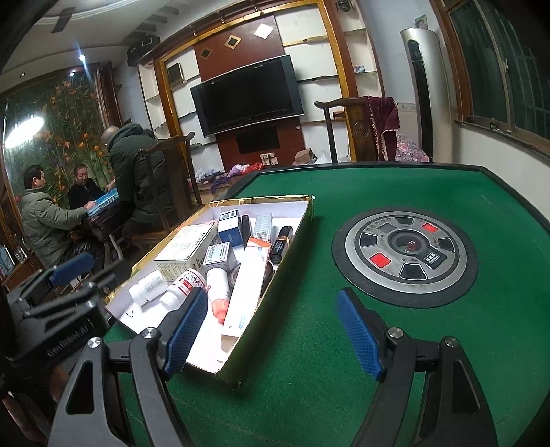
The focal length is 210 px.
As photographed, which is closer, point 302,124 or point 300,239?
point 300,239

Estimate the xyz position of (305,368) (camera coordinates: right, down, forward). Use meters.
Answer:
(0.029, 0.116, 0.156)

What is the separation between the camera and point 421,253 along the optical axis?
23.4 cm

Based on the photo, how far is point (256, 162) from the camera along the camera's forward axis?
241.6 cm

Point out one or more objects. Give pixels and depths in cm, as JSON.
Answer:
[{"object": "TV", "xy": [248, 94], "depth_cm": 188.0}, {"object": "round grey control panel", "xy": [406, 254], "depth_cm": 24.1}]

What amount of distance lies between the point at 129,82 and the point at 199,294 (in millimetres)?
3678

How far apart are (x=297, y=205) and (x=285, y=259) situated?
160 millimetres

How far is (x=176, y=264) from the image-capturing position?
26.9 cm

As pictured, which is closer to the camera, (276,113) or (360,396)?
(360,396)

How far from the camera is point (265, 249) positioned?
0.241m

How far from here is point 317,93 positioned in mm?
1785

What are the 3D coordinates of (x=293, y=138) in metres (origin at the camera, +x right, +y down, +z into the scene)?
(0.222, -1.029, 2.129)

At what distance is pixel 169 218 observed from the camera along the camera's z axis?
1.131 metres

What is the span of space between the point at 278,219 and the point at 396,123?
3.445 ft

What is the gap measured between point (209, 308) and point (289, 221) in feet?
0.680

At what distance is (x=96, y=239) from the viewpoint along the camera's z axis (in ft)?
4.048

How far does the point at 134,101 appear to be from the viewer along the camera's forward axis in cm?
216.6

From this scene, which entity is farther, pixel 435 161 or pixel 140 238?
pixel 435 161
